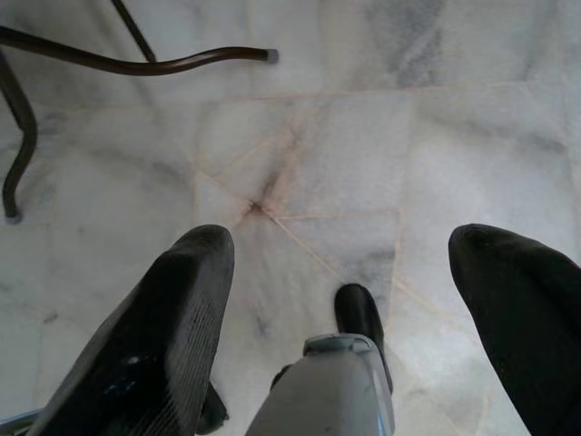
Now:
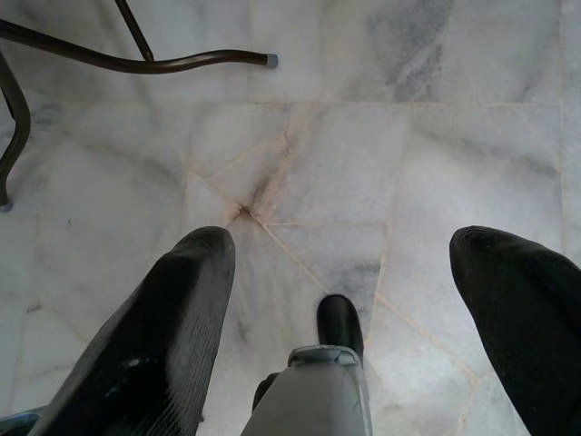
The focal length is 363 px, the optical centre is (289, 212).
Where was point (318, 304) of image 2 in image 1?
[335, 294]
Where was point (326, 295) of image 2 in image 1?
[342, 285]
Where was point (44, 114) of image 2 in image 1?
[48, 124]
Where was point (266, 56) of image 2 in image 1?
[266, 52]
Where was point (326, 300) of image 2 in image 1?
[342, 289]
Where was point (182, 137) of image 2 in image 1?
[187, 138]
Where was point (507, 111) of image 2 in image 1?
[511, 90]
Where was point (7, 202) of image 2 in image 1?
[17, 213]
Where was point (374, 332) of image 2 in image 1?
[393, 318]
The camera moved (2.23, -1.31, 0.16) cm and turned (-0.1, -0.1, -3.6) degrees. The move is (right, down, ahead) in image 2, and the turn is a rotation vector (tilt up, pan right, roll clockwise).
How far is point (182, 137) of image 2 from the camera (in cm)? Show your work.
Match in image 1: (187, 138)
Lens distortion: small
With the camera's turn undone = (187, 138) rotated by (0.1, 0.1, 3.6) degrees = (193, 131)
Shift in x = 193 − 182 = 11 px
Pixels from centre = 193 − 289 = -96 px
Depth = (focal length × move right − pixels from centre × move ahead) / shift = (363 × 2.23 − (-96) × 0.16) / 11 = (809.49 − (-15.36)) / 11 = 824.85 / 11 = 75.0 cm
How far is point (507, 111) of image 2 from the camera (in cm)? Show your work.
Match in image 1: (511, 90)
Lens distortion: small
With the camera's turn undone = (511, 90) rotated by (0.1, 0.1, 3.6) degrees = (519, 103)
Shift in x = 519 − 507 = 12 px
Pixels from centre = 519 − 289 = 230 px
Depth = (focal length × move right − pixels from centre × move ahead) / shift = (363 × 2.23 − 230 × 0.16) / 12 = (809.49 − 36.8) / 12 = 772.69 / 12 = 64.4 cm
